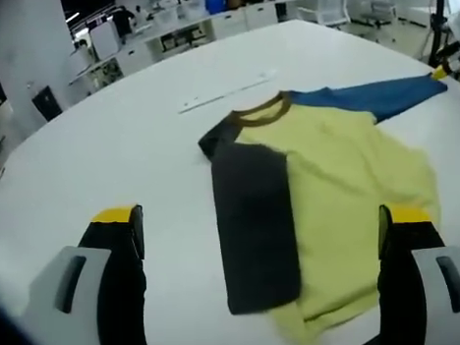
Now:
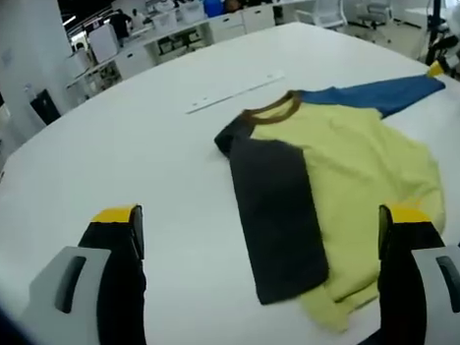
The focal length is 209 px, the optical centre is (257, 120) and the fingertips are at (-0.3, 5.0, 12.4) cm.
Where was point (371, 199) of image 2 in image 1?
[357, 209]
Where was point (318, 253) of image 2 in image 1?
[293, 267]
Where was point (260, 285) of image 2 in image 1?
[232, 295]
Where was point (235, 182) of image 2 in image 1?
[215, 187]
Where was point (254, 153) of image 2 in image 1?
[236, 158]
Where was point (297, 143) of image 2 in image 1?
[282, 148]
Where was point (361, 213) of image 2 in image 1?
[344, 226]
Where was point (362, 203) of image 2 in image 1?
[347, 214]
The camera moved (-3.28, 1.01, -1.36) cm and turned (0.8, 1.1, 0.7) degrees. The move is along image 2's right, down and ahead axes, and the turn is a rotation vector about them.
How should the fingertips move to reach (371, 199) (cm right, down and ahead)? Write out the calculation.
Match in image 1: (357, 209)
Lens distortion: too large to triangulate
Depth by eye ≈ 24.5 cm
Right of the camera ≈ 15.9 cm
Down from the camera ≈ 11.1 cm
Offset = (right, down, depth) − fingertips = (15.9, 11.1, 24.5) − (-0.3, 5.0, 12.4) = (16.2, 6.1, 12.1) cm
If I closed now, would that point be between the fingertips? no
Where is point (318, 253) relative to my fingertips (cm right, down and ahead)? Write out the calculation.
Match in image 1: (293, 267)
Lens distortion: too large to triangulate
Depth by eye ≈ 19.6 cm
Right of the camera ≈ 7.1 cm
Down from the camera ≈ 15.3 cm
Offset = (right, down, depth) − fingertips = (7.1, 15.3, 19.6) − (-0.3, 5.0, 12.4) = (7.4, 10.3, 7.2) cm
If I closed now, would that point be between the fingertips? no
